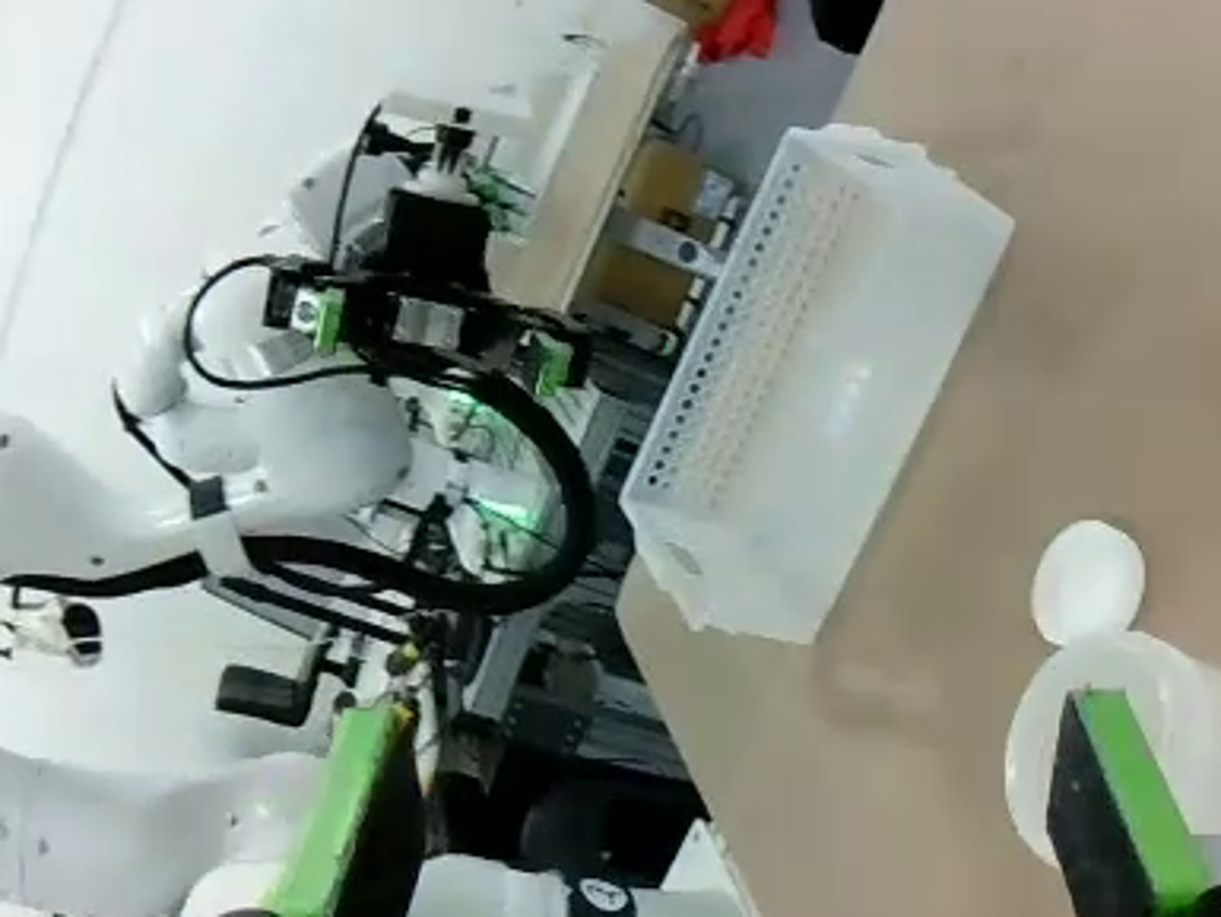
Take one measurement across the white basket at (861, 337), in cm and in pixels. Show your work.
Actual span ≈ 28.7 cm
Edge pixels: (691, 626), (914, 148)
Apparent span = sqrt((914 - 691)^2 + (626 - 148)^2) = 527 px
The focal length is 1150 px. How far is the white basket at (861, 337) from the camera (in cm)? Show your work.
Distance from the camera = focal length * actual span / apparent span = 1150 * 28.7 / 527 = 62.6 cm
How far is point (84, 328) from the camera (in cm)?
384.2
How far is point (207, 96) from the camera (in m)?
3.800
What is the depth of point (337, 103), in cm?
400.3
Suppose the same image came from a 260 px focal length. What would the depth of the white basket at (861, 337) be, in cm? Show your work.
Distance from the camera = focal length * actual span / apparent span = 260 * 28.7 / 527 = 14.2 cm
